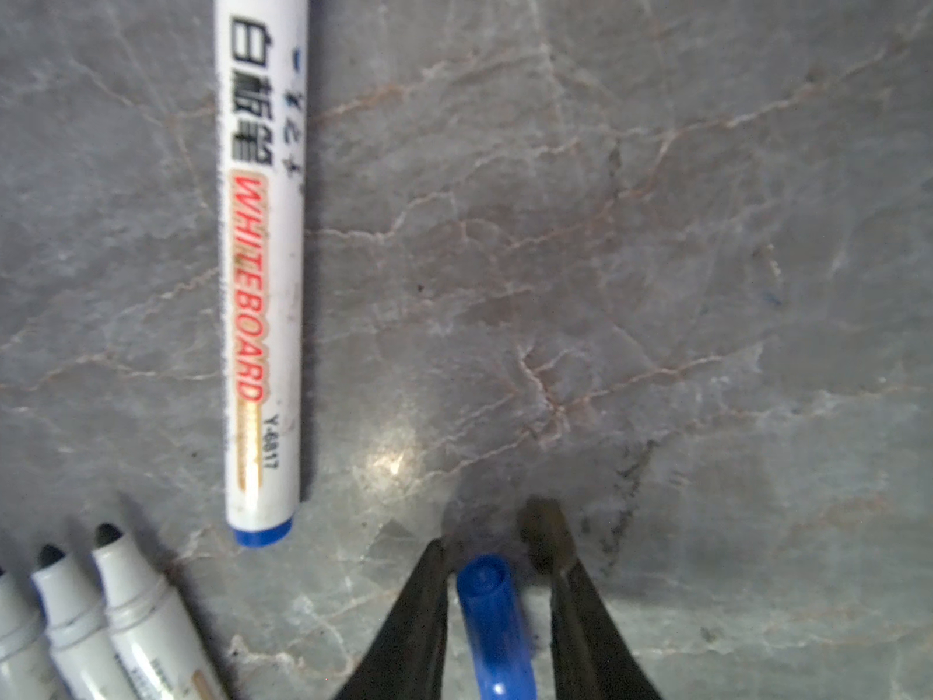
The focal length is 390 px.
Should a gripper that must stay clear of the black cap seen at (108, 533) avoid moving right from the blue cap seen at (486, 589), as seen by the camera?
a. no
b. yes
a
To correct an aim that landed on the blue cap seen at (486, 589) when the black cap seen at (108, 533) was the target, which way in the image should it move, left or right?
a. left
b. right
a
